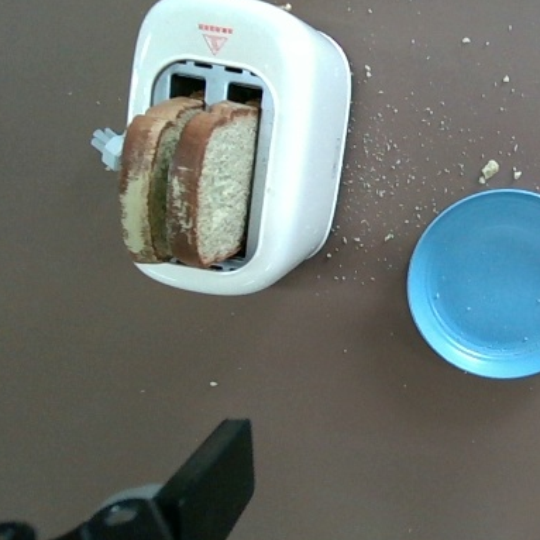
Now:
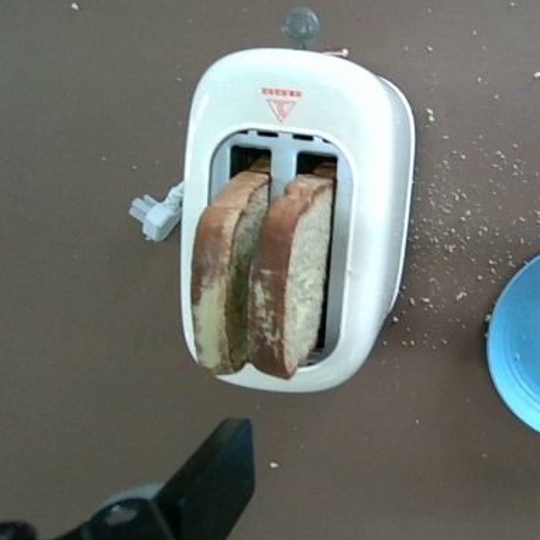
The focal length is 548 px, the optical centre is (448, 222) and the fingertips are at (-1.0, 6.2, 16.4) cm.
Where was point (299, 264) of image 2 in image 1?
[215, 170]
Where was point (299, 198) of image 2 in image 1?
[219, 114]
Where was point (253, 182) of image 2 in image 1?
[185, 103]
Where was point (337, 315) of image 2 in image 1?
[257, 226]
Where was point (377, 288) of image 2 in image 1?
[295, 207]
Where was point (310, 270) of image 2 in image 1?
[230, 180]
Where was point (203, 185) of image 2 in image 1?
[144, 106]
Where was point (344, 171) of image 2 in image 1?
[268, 101]
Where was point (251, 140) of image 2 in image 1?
[189, 69]
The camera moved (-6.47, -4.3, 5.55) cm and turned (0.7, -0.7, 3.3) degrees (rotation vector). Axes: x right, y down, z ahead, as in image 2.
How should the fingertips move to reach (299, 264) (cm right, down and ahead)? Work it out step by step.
Match in image 1: (215, 170)
Lens distortion: small
With the camera's turn undone = (215, 170) rotated by (-0.7, 0.7, -3.3) degrees = (221, 190)
Disparity in x = 221 − 299 = -78 px
Pixels from centre = 221 − 448 = -227 px
Depth = (focal length × move right − pixels from centre × move ahead) ÷ disparity = (548 × (-6.47) − (-227) × 5.55) ÷ (-78) = (-3545.56 − (-1259.85)) ÷ (-78) = -2285.71 ÷ (-78) = 29.3 cm
Right of the camera = (x − centre x) × depth ÷ focal length = (299 − 448) × 29.3 ÷ 548 = -8.0 cm
Down from the camera = (y − centre y) × depth ÷ focal length = (264 − 222) × 29.3 ÷ 548 = 2.2 cm
From the fingertips = (right, down, depth) − fingertips = (-8.0, 2.2, 29.3) − (-1.0, 6.2, 16.4) = (-7.0, -4.0, 12.9) cm
Would closing now pinch that exact spot? no
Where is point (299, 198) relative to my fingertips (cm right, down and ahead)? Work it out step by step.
Match in image 1: (219, 114)
Lens distortion: small
With the camera's turn undone = (219, 114) rotated by (-0.7, 0.7, -3.3) degrees = (222, 135)
Disparity in x = 222 − 299 = -77 px
Pixels from centre = 222 − 448 = -226 px
Depth = (focal length × move right − pixels from centre × move ahead) ÷ disparity = (548 × (-6.47) − (-226) × 5.55) ÷ (-77) = (-3545.56 − (-1254.3)) ÷ (-77) = -2291.26 ÷ (-77) = 29.8 cm
Right of the camera = (x − centre x) × depth ÷ focal length = (299 − 448) × 29.8 ÷ 548 = -8.1 cm
Down from the camera = (y − centre y) × depth ÷ focal length = (198 − 222) × 29.8 ÷ 548 = -1.3 cm
From the fingertips = (right, down, depth) − fingertips = (-8.1, -1.3, 29.8) − (-1.0, 6.2, 16.4) = (-7.1, -7.5, 13.4) cm
Would closing now pinch that exact spot? no
